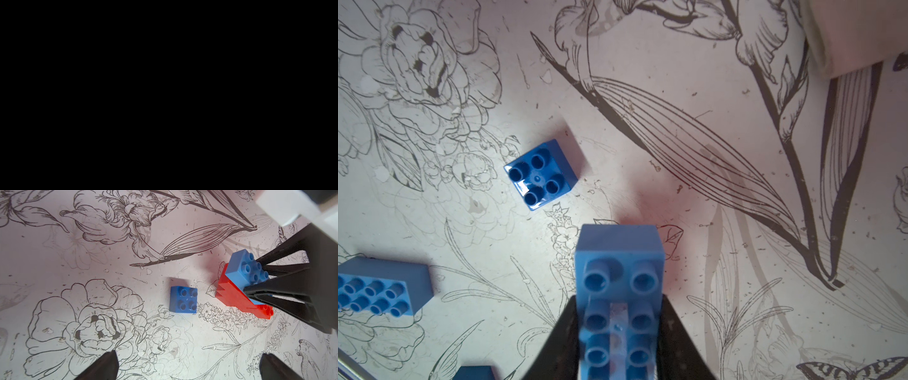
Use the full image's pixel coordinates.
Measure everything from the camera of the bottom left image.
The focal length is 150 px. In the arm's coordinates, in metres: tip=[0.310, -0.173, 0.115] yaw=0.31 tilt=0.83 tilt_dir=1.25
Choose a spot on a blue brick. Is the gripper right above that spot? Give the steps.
Blue brick: at (240, 265)
Spot straight below the gripper: (143, 334)
Gap right in the image: about 0.080 m
Gap up in the image: about 0.072 m
Image right, in the arm's axes = (cos(yaw), sin(yaw)) = (cos(0.31), sin(0.31)) = (0.952, 0.305)
Image up, in the arm's axes = (-sin(yaw), cos(yaw)) = (-0.305, 0.952)
Move = gap right * image right + gap up * image up = 0.080 * (0.952, 0.305) + 0.072 * (-0.305, 0.952) = (0.054, 0.093) m
Goal = tip + move = (0.310, -0.173) + (0.054, 0.093) = (0.364, -0.080) m
Length of the move = sqrt(0.054^2 + 0.093^2) = 0.108 m
Lined up (within 0.02 m)? 0.108 >= 0.02, so no
